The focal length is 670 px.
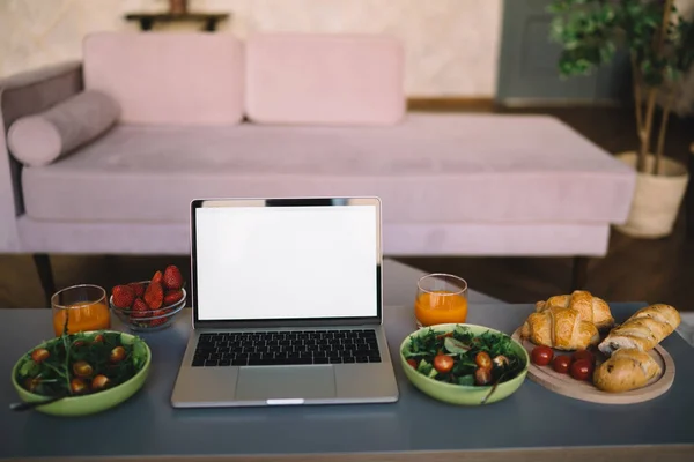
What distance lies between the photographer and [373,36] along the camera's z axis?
2.76 m

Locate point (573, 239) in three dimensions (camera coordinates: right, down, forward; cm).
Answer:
(74, 3, 219)

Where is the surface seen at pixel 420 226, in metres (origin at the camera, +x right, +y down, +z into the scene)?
(0.24, -0.01, 2.17)

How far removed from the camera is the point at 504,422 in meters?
0.94

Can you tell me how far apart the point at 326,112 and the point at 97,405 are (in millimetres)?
1931

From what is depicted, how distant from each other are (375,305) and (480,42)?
14.8ft

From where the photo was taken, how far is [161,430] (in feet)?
3.01

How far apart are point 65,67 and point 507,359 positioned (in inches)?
87.1

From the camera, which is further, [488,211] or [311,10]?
[311,10]

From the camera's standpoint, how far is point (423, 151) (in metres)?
2.32

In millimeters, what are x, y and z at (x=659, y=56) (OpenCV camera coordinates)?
(1225, -686, 2623)

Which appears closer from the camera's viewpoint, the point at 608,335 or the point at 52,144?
the point at 608,335

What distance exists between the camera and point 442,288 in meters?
1.20

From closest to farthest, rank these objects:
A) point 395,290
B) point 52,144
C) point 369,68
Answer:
point 395,290
point 52,144
point 369,68

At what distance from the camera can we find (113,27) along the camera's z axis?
16.6 ft

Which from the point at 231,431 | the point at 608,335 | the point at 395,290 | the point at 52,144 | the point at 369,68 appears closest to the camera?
the point at 231,431

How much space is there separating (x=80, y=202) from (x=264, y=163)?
58 centimetres

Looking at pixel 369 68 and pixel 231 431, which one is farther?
pixel 369 68

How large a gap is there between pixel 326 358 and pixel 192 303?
0.26m

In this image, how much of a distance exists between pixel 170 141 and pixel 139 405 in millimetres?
1573

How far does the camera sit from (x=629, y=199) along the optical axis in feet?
7.04

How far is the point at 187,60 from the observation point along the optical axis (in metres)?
2.65

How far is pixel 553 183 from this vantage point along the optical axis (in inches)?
83.1
